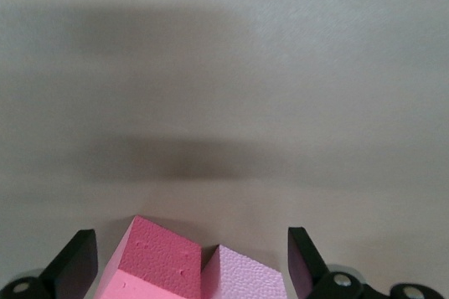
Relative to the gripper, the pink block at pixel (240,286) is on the right.
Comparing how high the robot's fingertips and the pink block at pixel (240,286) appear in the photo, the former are higher.
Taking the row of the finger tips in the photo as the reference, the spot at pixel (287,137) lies above it.
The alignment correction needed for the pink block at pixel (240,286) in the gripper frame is 31 millimeters to the right and 73 millimeters down.
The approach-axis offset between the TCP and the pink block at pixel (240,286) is 64 millimeters.
